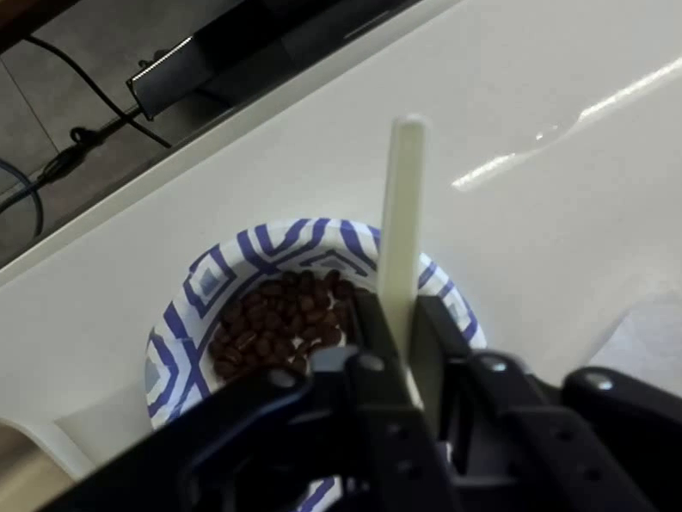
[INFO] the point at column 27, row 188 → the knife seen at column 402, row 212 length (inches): 46.2
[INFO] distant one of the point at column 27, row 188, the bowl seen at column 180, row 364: point at column 27, row 188
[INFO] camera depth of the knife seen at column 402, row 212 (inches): 6.7
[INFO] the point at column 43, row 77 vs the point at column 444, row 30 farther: point at column 43, row 77
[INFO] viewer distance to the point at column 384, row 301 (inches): 6.7
